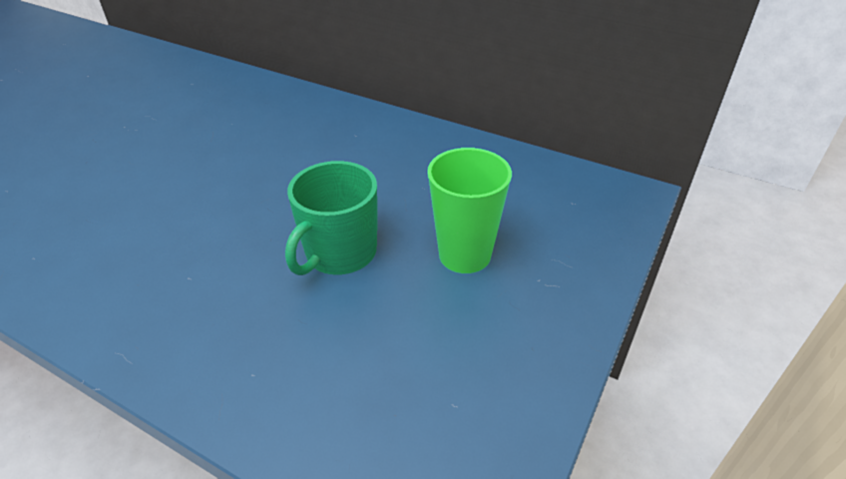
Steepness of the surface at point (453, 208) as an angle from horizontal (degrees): 84
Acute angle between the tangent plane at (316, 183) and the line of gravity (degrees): 3
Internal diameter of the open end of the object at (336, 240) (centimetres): 7.9
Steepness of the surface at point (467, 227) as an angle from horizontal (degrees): 84
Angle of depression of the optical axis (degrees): 43
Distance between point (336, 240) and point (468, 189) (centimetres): 14.7
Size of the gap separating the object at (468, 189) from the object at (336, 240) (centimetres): 5.4
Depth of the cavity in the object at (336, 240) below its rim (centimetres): 8.2
